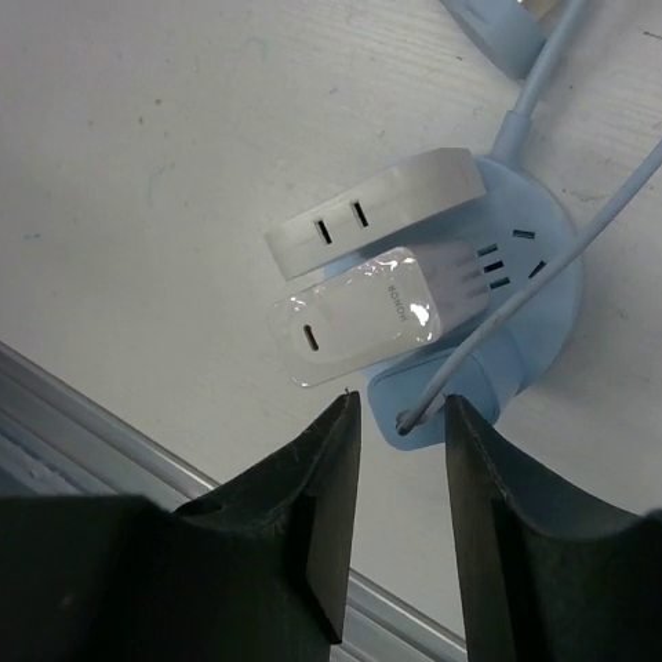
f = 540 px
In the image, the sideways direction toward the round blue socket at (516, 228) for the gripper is right.
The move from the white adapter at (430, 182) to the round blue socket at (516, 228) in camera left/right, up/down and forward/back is 3.1 cm to the right, 0.4 cm down and 4.1 cm forward.
